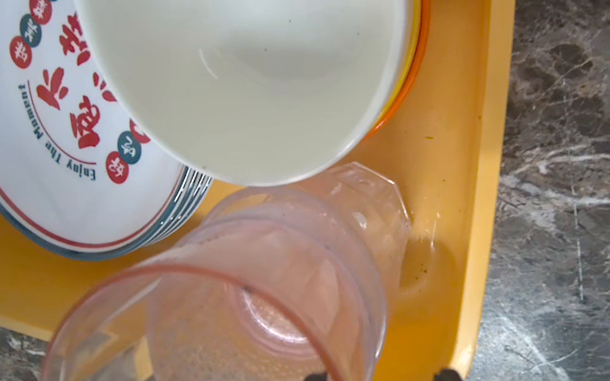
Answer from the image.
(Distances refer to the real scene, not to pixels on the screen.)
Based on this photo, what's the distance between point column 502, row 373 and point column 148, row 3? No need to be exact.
They're about 25 centimetres apart.

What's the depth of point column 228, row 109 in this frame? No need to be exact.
About 17 centimetres from the camera.

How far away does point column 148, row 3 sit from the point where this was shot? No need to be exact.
Close to 16 centimetres.

